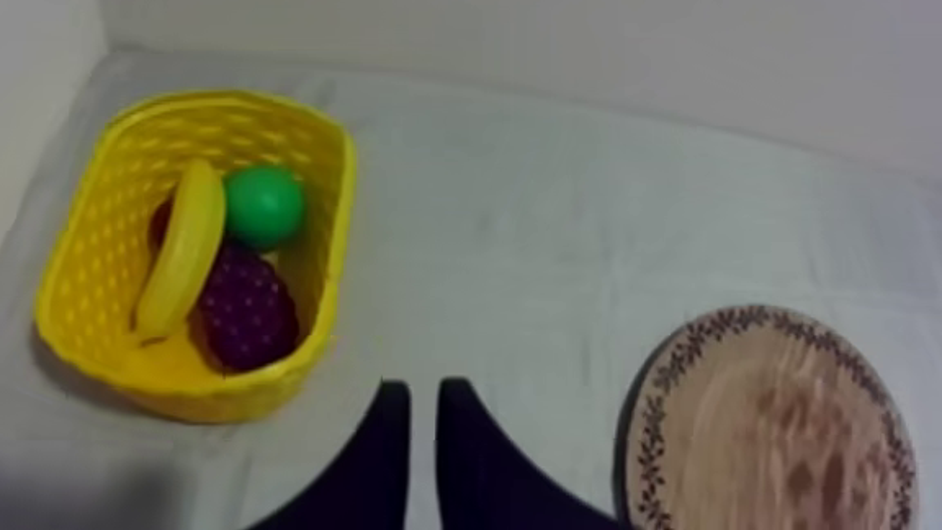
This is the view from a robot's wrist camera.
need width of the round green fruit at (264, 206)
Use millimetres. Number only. 59
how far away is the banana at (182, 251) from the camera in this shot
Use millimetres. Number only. 410
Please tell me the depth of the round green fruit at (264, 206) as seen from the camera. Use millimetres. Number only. 447
